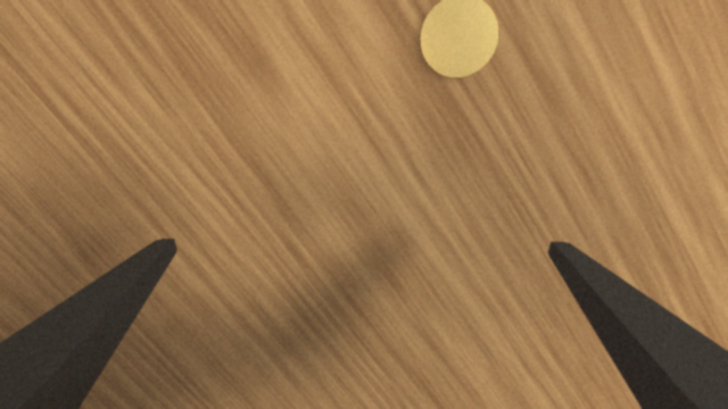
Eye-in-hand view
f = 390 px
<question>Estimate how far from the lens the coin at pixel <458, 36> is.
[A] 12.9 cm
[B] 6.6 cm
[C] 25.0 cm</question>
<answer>[A] 12.9 cm</answer>
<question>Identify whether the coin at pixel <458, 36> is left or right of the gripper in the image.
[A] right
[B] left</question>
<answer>[A] right</answer>
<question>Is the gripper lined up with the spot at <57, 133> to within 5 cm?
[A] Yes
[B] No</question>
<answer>[B] No</answer>
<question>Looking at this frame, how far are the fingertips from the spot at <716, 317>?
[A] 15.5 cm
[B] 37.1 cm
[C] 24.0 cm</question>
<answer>[A] 15.5 cm</answer>
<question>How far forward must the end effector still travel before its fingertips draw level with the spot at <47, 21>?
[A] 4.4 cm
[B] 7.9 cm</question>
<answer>[B] 7.9 cm</answer>
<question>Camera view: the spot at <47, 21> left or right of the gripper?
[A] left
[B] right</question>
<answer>[A] left</answer>
